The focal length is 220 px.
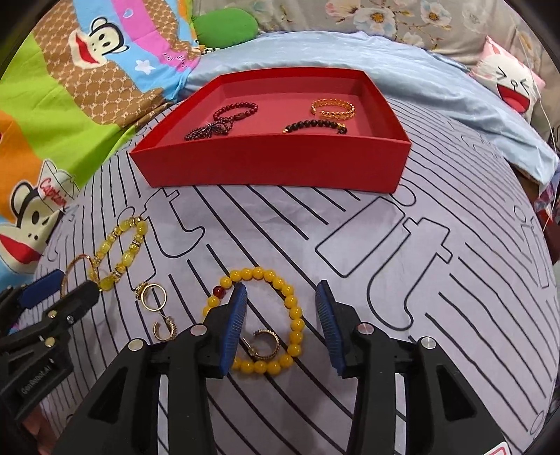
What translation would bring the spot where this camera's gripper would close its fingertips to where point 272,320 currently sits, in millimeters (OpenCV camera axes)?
(-6, 13, -9)

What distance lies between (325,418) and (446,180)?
22.4 cm

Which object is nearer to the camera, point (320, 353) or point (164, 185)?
point (320, 353)

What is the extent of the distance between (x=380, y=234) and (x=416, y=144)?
0.151 meters

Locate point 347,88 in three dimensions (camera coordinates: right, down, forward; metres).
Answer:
(0.106, -0.237, 0.279)

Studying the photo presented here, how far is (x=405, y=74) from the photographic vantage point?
31.2 cm

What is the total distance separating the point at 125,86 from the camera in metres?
0.317

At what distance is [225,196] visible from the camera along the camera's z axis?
178 millimetres

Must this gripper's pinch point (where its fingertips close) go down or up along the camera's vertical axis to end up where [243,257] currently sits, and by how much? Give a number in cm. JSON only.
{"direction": "up", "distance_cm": 2.2}

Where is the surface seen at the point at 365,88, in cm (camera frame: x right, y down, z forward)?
(12.2, -21.3, 24.3)

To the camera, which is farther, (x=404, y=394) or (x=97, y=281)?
(x=97, y=281)

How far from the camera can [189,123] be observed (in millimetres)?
245

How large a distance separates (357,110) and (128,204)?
312 millimetres

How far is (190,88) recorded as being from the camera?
426mm

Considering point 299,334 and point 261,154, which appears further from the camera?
point 261,154

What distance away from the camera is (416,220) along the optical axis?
0.476ft

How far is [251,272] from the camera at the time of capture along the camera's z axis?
0.134 meters

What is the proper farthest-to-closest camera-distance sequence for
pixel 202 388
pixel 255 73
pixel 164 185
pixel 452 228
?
pixel 255 73 > pixel 164 185 > pixel 452 228 > pixel 202 388

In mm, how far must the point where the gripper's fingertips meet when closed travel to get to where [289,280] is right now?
10

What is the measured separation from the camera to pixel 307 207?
0.531 ft

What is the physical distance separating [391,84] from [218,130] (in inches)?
14.40

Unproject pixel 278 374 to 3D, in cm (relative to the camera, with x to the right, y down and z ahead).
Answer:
(-0.1, 7.7, 10.2)

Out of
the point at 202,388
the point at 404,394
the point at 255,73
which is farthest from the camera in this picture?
the point at 255,73

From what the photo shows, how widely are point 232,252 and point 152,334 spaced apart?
0.276 feet

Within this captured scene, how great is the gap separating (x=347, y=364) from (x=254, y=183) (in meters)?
0.152

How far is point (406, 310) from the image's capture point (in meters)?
0.111

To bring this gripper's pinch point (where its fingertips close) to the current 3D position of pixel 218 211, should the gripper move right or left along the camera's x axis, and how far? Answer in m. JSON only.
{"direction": "left", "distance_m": 0.052}
